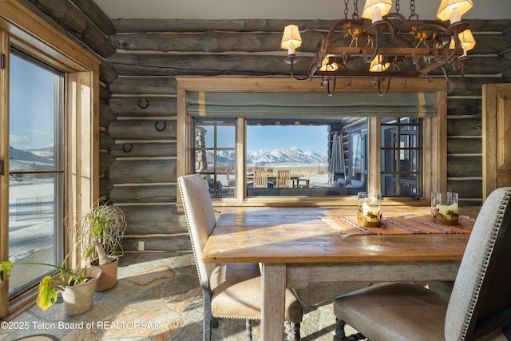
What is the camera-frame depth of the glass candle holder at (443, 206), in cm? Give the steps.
Edges: (444, 192), (444, 224)
Physical size across the line of sight ~ 21.2 cm
Apparent size = 224 - 192 = 32 px
Focal length ~ 270 px
Distance from the camera = focal length * physical size / apparent size = 270 * 21.2 / 32 = 178.9 cm
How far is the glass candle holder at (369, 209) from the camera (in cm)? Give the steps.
Edges: (369, 192), (369, 227)
Physical size across the line of sight ~ 21.8 cm
Apparent size = 227 - 192 = 35 px
Distance from the camera = focal length * physical size / apparent size = 270 * 21.8 / 35 = 168.2 cm
